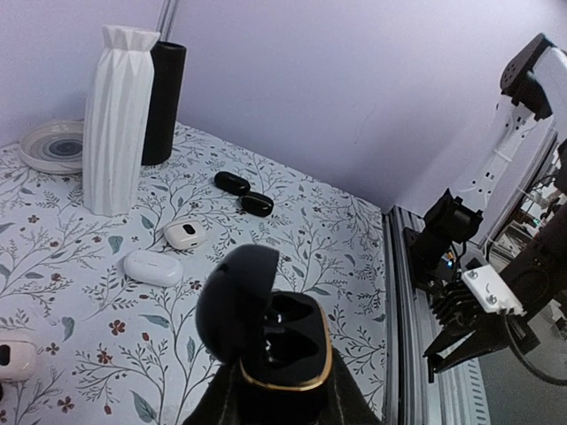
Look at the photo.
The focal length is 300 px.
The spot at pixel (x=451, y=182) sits 65.7 centimeters from the camera.
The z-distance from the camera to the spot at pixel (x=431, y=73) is 57.0 centimeters.
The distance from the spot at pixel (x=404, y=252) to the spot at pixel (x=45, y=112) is 76.8 centimeters.
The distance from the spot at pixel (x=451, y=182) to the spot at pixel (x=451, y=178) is 1.1 centimeters.
